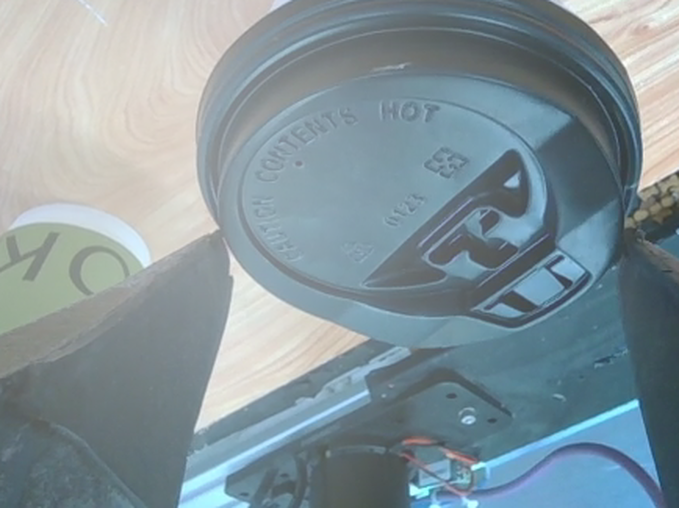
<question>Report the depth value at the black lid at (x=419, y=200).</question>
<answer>12.6 centimeters</answer>
